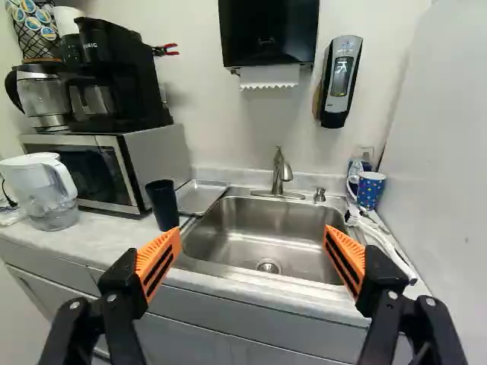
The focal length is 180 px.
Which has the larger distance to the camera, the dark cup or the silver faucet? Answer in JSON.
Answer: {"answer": "silver faucet"}
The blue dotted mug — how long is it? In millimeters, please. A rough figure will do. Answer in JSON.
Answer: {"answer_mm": 151}
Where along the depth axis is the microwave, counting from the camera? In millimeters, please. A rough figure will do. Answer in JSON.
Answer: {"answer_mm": 736}
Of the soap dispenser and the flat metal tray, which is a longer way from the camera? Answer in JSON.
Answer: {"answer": "flat metal tray"}
